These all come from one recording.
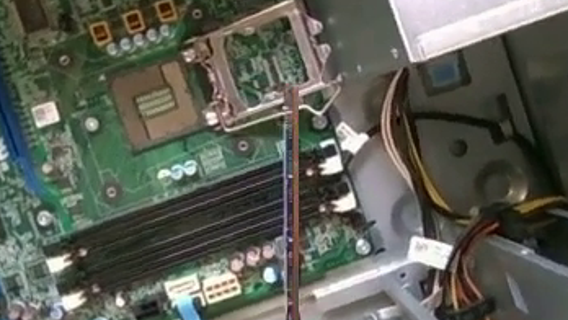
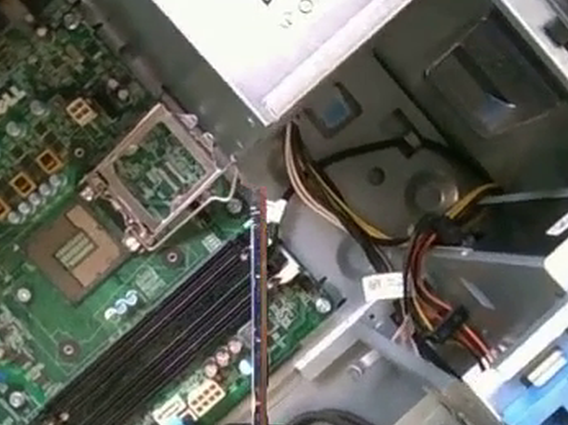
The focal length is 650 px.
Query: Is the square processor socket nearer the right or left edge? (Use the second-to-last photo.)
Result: Left
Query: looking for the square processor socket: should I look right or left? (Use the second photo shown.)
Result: Left
